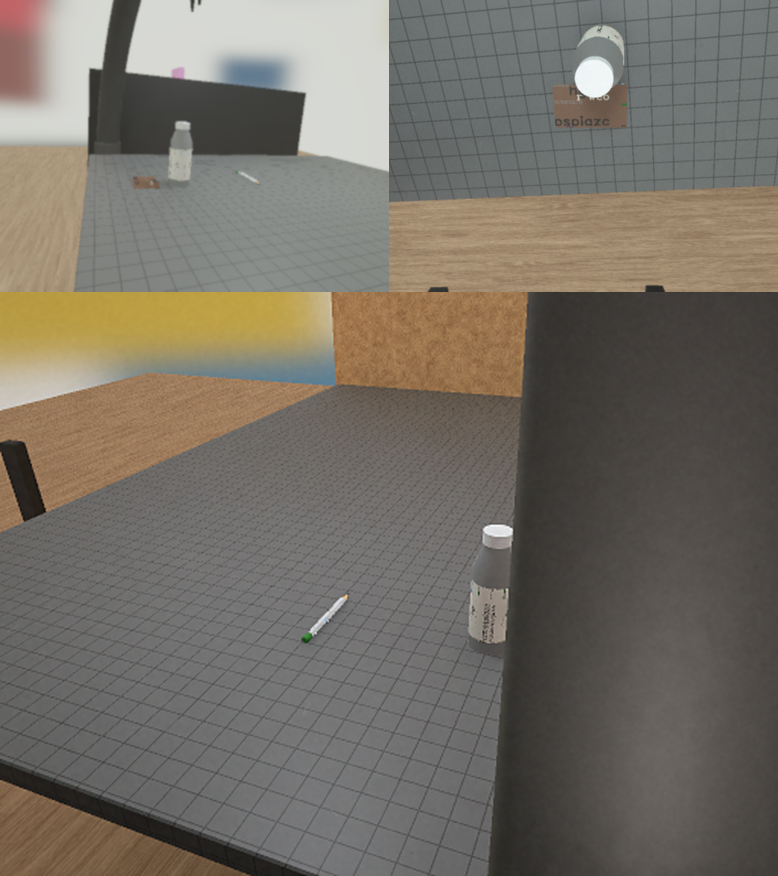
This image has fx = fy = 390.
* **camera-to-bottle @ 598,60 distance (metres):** 0.302
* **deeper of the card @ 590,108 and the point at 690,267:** point at 690,267
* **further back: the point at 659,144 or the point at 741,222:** point at 741,222
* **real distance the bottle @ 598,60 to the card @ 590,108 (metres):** 0.163
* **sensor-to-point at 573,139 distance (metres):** 0.483
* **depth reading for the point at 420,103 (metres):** 0.481
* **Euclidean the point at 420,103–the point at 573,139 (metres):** 0.192
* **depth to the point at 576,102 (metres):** 0.461
